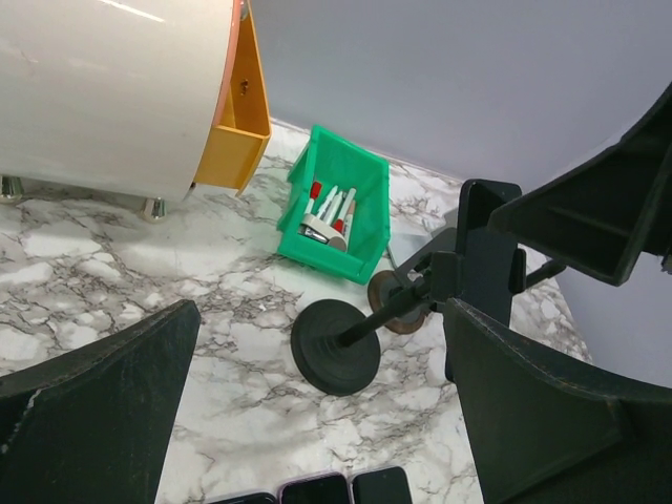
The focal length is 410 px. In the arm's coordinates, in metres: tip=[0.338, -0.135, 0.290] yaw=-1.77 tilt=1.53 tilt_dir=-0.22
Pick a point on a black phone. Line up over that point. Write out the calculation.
Black phone: pixel (385, 485)
Going straight down, the gripper lands at: (163, 453)
Offset right in the picture ≈ 0.217 m
Offset up in the picture ≈ -0.009 m
Picture right, in the arm's axes = (cos(yaw), sin(yaw)) = (cos(-1.77), sin(-1.77)) = (-0.198, -0.980)
Picture up, in the arm's axes = (-sin(yaw), cos(yaw)) = (0.980, -0.198)
Move = offset right × picture right + offset up × picture up = 0.217 × (-0.198, -0.980) + (-0.009) × (0.980, -0.198) = (-0.052, -0.211) m
Goal = tip + move = (0.338, -0.135) + (-0.052, -0.211) = (0.286, -0.346) m
Distance to move = √((-0.052)² + (-0.211)²) = 0.217 m
Lined up before moving (within 0.02 m)? 0.217 ≥ 0.02, so no
